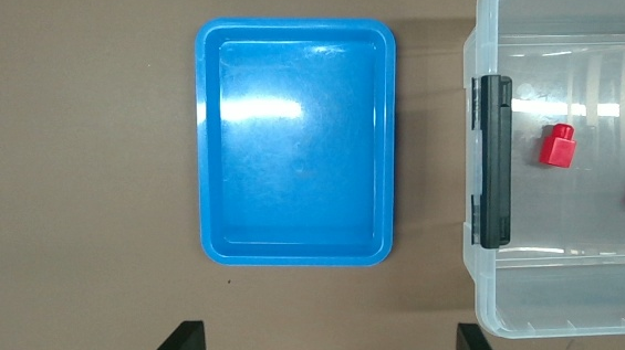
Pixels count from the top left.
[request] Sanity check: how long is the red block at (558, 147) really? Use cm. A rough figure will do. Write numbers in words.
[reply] Six centimetres.
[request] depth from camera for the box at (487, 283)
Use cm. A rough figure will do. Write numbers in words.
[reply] Forty-six centimetres.
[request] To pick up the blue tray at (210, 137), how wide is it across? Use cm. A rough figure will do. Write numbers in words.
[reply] Twenty-seven centimetres.
